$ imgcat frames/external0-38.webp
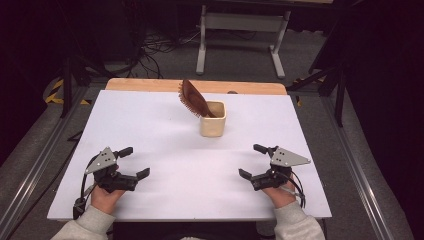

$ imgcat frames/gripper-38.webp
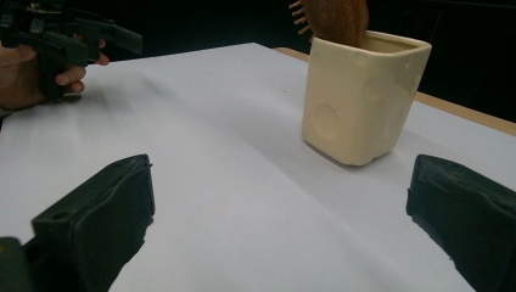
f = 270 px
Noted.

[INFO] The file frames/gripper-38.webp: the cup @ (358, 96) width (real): 9.8 centimeters
